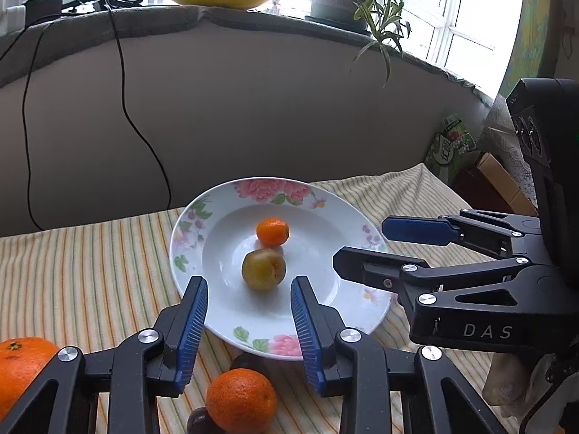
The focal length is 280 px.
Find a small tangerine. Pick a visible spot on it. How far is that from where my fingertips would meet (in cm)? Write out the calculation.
Where the fingertips would meet: at (249, 284), depth: about 13.1 cm
Small tangerine: at (273, 231), depth: about 23.0 cm
Forward = object depth - fingertip depth = 23.0 - 13.1 = 9.9 cm
Right of the fingertips: about 2.0 cm
Down from the fingertips: about -1.9 cm
Total distance = sqrt(forward^2 + right^2 + down^2) = sqrt(9.9^2 + 2.0^2 + (-1.9)^2) = 10.3 cm
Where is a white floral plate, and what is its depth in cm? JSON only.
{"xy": [312, 202], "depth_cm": 26.3}
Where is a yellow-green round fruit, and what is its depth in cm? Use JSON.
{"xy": [263, 269], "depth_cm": 18.8}
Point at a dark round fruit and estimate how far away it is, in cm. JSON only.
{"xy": [205, 427], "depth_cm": 11.3}
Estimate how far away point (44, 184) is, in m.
0.338
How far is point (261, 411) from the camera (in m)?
0.109
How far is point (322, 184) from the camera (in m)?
0.325
